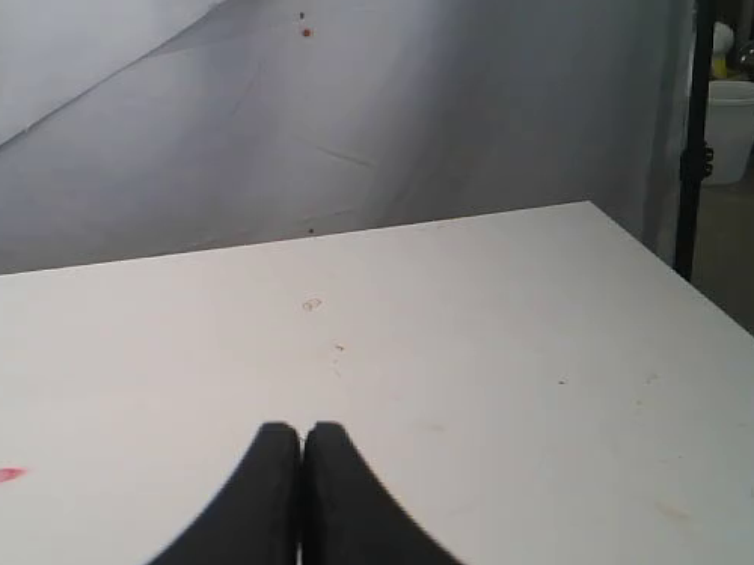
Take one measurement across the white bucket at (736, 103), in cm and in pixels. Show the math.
Real span ≈ 33.8 cm
Edge pixels: (733, 182), (741, 81)
Span in pixels = √((741 - 733)² + (182 - 81)²) = 101 px
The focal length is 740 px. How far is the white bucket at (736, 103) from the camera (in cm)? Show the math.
Distance from the camera = focal length × real span / span in pixels = 740 × 33.8 / 101 = 247.6 cm
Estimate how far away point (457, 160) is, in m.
0.960
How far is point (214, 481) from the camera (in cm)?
41.9
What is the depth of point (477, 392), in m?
0.465
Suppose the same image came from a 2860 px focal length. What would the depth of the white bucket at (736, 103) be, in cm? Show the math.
Distance from the camera = focal length × real span / span in pixels = 2860 × 33.8 / 101 = 957.1 cm
